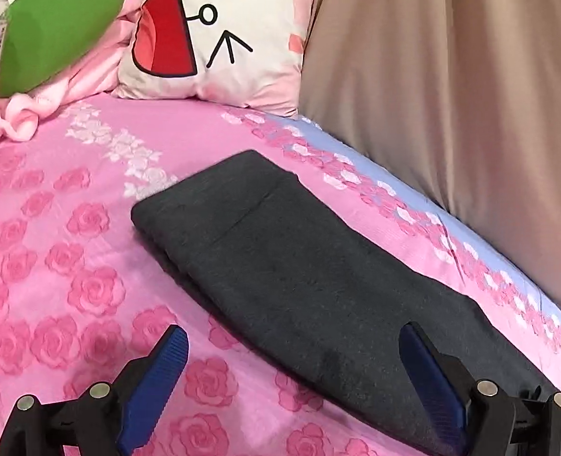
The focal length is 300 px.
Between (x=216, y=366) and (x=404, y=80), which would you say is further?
(x=404, y=80)

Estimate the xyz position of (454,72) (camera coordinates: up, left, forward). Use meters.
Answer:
(0.276, -0.294, 0.396)

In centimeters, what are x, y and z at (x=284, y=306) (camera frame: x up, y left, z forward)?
(-5.0, -0.2, 18.8)

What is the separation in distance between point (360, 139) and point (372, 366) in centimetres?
50.8

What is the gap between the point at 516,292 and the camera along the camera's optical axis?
428 millimetres

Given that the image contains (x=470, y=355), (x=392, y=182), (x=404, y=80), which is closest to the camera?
(x=470, y=355)

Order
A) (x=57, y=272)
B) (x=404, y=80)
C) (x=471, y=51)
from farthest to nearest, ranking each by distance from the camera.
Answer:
1. (x=404, y=80)
2. (x=471, y=51)
3. (x=57, y=272)

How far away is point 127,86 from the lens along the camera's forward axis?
40.1 cm

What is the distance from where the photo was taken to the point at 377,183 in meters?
0.504

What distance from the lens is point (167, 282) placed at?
0.192 meters

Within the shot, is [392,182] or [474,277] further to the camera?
[392,182]

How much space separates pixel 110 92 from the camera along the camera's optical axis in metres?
0.408

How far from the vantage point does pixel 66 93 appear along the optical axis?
1.044 ft

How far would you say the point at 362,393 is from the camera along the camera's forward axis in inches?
6.22

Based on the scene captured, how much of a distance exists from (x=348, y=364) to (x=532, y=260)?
1.864 ft

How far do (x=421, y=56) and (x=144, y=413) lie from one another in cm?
57.7

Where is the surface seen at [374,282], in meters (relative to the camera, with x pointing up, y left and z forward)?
(-0.048, -0.084, 0.252)

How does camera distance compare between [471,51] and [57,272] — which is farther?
[471,51]

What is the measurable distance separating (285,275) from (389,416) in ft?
0.403

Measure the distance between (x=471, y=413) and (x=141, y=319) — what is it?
0.571 ft

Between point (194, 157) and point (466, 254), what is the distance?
1.490 ft

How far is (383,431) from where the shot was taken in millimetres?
159

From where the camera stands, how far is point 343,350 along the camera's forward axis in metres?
0.180
